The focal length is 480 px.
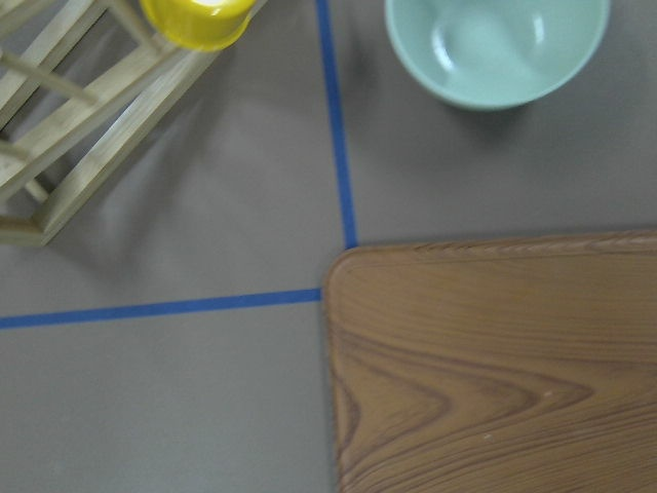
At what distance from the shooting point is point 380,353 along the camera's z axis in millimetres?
343

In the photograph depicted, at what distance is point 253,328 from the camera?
37.1cm

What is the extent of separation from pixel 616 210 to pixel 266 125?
26.4 centimetres

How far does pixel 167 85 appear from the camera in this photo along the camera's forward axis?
0.37 metres

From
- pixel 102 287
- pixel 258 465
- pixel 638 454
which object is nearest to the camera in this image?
pixel 638 454

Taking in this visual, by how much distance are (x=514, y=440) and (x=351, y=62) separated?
0.30 meters

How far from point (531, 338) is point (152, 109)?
1.076ft

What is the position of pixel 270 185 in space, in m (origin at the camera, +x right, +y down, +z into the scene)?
(-0.046, -0.050, 0.373)

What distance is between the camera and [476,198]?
13.75 inches

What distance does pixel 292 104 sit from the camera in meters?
0.37

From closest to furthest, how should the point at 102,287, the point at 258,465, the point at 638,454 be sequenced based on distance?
1. the point at 638,454
2. the point at 258,465
3. the point at 102,287

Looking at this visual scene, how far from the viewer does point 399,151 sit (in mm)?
359

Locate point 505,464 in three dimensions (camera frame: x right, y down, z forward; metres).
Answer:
(0.121, 0.147, 0.326)

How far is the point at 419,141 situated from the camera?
357 mm

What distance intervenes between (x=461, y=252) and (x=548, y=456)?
14.9 centimetres

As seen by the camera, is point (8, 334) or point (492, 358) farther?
point (8, 334)

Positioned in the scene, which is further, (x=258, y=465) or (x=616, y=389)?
(x=258, y=465)

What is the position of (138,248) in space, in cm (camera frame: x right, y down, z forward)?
(-15.5, -0.1, 38.7)

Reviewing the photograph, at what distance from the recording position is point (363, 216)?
0.36 m

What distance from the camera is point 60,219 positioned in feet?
1.27

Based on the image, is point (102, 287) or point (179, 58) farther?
point (102, 287)

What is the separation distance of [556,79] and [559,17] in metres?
0.06

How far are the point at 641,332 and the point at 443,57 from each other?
23.3cm
